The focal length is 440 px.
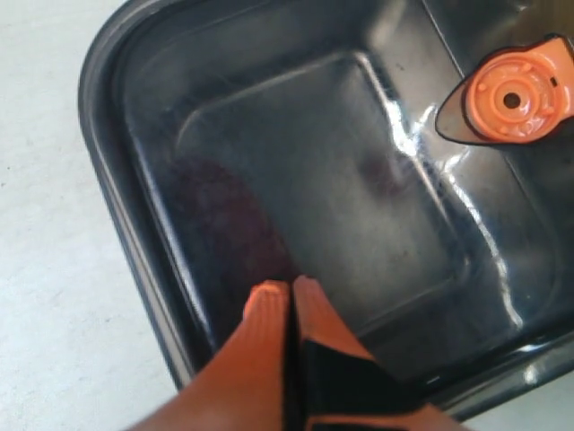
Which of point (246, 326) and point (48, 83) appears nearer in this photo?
point (246, 326)

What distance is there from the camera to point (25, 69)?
0.18m

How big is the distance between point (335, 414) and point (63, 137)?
157mm

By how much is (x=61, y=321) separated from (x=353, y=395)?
13.9cm

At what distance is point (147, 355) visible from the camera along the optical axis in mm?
168

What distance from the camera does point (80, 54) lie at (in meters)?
0.18

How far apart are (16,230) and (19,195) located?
13 mm

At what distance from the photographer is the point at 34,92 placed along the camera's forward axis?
176 mm

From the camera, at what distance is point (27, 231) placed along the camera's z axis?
170mm

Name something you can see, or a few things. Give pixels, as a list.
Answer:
- lid [305, 162]

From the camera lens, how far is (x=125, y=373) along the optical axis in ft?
0.55

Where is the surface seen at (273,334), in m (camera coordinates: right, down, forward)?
(-0.002, 0.027, 0.087)

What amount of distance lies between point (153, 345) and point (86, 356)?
2.5 centimetres

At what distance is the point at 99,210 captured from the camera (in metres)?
0.17

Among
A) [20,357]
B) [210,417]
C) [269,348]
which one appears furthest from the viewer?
[20,357]

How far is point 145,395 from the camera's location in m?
0.17

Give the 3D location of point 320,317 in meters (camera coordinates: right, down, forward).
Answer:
(0.007, 0.026, 0.093)

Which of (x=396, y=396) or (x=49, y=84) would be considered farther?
(x=49, y=84)
